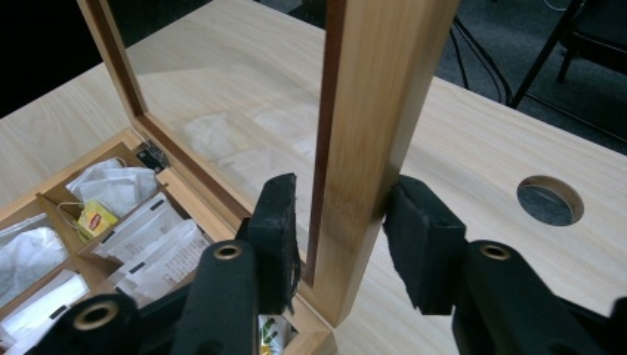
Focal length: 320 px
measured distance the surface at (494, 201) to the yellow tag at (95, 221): 31.8 centimetres
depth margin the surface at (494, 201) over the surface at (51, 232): 5.0 centimetres
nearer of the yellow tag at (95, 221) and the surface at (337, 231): The surface at (337, 231)
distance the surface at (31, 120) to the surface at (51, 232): 26.8 centimetres
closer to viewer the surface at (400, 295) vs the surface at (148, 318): The surface at (148, 318)
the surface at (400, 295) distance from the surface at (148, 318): 21.4 centimetres
